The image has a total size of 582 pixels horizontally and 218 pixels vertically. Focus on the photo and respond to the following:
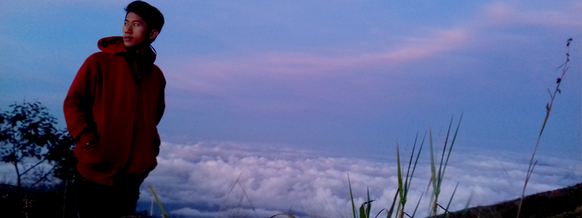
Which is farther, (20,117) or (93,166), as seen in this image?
(20,117)

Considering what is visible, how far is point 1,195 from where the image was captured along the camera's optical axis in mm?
3369

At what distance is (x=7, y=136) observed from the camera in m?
6.18

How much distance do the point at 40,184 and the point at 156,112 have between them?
3577 mm

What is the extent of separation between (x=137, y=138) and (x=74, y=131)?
0.38 m

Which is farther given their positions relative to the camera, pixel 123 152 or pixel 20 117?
pixel 20 117

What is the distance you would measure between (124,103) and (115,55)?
0.32m

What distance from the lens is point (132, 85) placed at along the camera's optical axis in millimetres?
2955

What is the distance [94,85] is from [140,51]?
1.13ft

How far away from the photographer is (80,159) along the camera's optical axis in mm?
2857

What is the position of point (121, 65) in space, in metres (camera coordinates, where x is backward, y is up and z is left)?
(-2.95, 0.26, 1.04)

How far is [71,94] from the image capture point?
2795 mm

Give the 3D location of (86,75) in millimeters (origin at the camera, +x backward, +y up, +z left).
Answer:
(-2832, 194, 1198)

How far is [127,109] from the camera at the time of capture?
115 inches

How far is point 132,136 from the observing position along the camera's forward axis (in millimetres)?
2947

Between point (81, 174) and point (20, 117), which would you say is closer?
point (81, 174)

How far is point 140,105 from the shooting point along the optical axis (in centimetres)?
298

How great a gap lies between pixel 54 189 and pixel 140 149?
3589 mm

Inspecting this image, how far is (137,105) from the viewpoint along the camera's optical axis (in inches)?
117

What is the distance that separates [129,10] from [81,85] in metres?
0.54

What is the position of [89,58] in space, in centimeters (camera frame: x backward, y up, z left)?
(-290, 30, 121)
